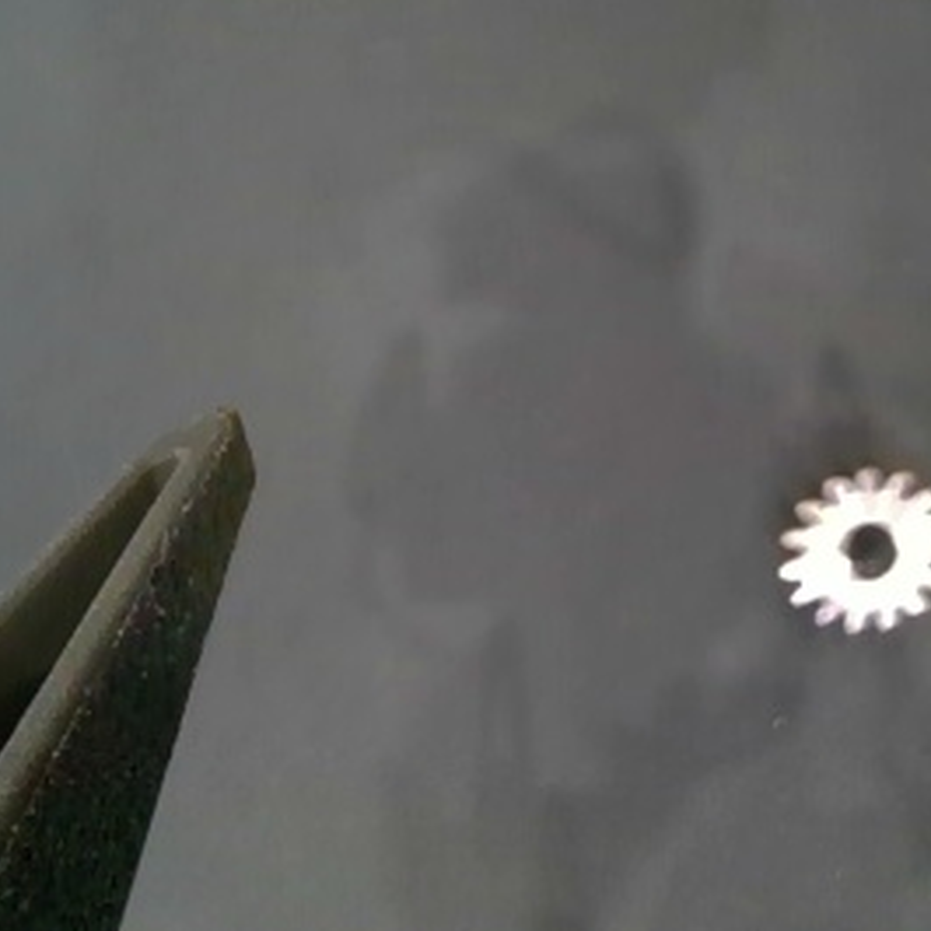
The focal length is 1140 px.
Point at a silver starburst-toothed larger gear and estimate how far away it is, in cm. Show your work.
Position in the image: (869, 547)
Edge pixels: (871, 470), (871, 624)
Span in pixels = 624 - 470 = 154 px
True span ≈ 4.0 cm
Distance from the camera = focal length · true span / span in pixels = 1140 · 4.0 / 154 = 29.6 cm
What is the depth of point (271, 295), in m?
0.285
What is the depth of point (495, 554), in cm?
30.5
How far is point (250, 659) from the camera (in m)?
0.312
